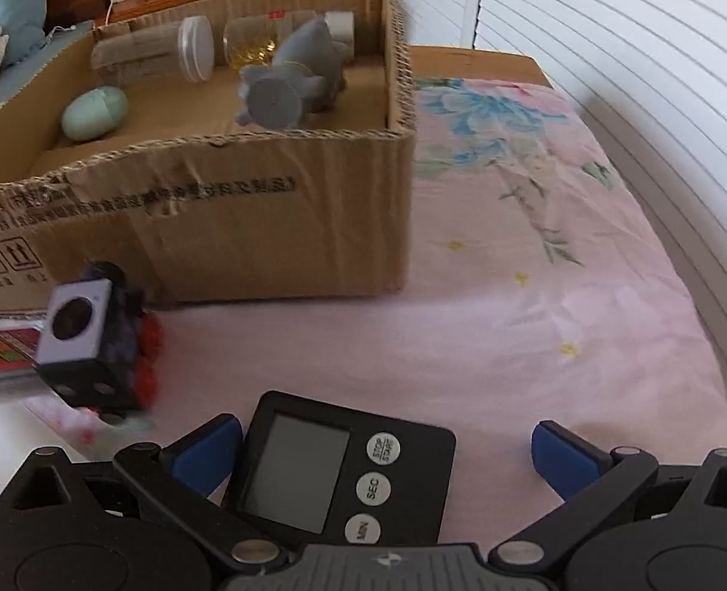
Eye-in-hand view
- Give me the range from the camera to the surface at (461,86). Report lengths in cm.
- 30.5 centimeters
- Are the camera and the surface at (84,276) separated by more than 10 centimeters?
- yes
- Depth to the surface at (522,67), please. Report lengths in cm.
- 34.6 centimeters
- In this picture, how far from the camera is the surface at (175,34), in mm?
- 273 millimeters
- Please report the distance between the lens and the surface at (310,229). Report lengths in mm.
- 149 millimeters
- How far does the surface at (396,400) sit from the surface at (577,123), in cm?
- 24.5 centimeters
